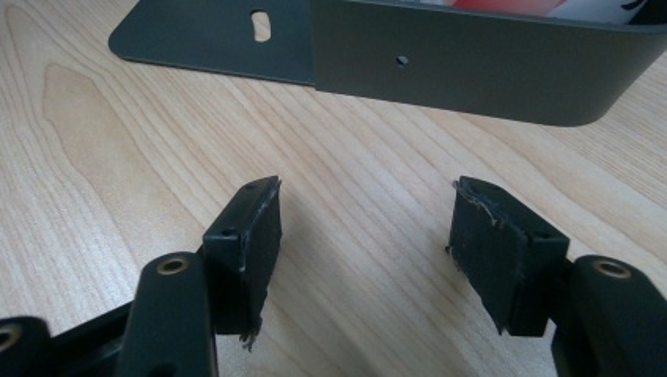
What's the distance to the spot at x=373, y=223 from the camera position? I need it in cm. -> 11.2 cm.
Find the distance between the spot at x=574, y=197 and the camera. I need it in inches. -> 4.6 in.
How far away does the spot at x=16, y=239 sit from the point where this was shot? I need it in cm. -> 11.0 cm.
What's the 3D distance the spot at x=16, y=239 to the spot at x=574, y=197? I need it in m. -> 0.186 m.
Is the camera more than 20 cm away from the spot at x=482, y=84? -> No.
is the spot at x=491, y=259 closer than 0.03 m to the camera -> No.
